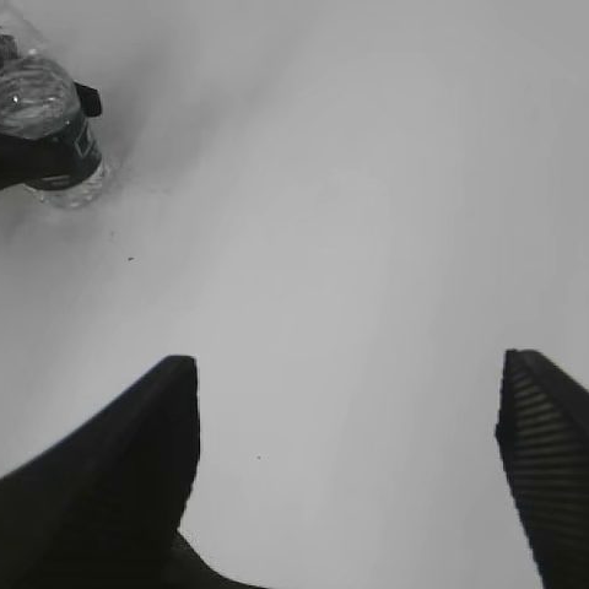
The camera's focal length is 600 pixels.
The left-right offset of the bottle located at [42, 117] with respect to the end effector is nineteen centimetres left.
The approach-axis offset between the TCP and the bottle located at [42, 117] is thirty centimetres.
